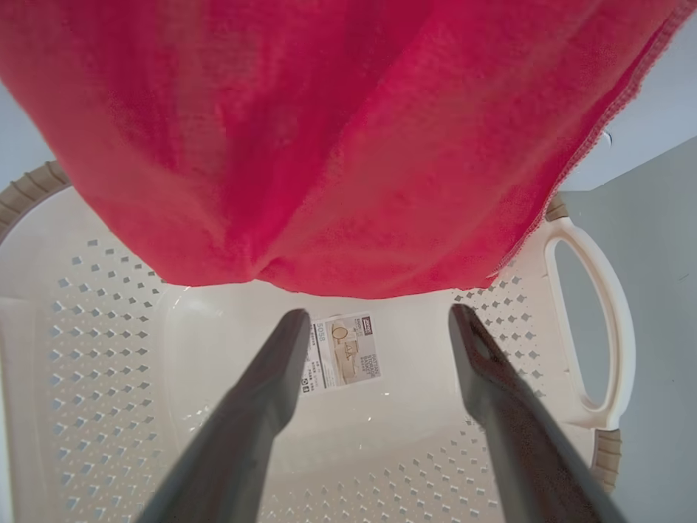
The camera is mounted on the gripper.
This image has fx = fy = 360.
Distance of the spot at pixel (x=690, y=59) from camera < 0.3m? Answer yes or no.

Yes.

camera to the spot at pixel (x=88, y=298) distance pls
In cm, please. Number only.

22.6

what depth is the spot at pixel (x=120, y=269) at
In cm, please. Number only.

24.1

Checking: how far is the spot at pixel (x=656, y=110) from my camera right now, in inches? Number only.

7.5

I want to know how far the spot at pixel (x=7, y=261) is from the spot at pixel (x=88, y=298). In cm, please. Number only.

6.1

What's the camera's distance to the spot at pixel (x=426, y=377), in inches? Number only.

11.2

